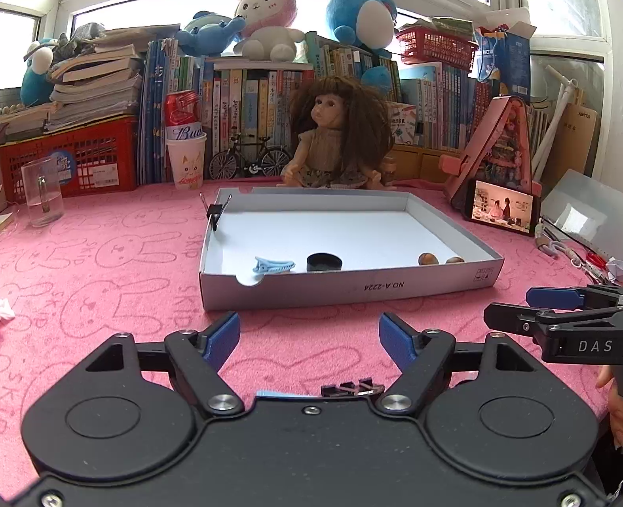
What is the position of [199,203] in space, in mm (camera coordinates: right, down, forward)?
(-179, -78, 444)

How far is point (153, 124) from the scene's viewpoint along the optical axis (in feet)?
1.587

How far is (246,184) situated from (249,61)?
264mm

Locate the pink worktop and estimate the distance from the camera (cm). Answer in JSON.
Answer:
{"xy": [115, 272], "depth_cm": 25.3}

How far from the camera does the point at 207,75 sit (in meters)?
0.491

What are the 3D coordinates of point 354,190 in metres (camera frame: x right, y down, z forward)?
(0.067, -0.096, 0.446)

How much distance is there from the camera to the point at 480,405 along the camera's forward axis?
53 mm

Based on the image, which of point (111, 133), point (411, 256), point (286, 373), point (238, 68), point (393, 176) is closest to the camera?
point (286, 373)

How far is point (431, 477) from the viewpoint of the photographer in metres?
0.037

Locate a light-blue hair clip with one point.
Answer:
(273, 266)

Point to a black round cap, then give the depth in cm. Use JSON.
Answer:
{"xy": [324, 262], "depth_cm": 29.1}

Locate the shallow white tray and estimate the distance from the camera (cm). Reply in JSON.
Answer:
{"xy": [345, 286], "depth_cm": 23.6}

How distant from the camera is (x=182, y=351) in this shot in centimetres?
8.2

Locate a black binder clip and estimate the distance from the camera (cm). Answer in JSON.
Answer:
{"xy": [214, 211], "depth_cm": 31.6}

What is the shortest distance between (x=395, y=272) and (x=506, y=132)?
16.95 inches

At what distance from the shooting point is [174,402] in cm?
5.6

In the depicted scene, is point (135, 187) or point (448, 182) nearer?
point (135, 187)

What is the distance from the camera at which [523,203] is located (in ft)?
1.474

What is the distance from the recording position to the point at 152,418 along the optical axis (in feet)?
0.161

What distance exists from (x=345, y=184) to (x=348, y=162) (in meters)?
0.041

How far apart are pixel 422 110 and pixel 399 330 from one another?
66.1 cm

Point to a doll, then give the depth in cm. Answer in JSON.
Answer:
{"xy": [337, 134], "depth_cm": 50.8}

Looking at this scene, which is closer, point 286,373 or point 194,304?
point 286,373
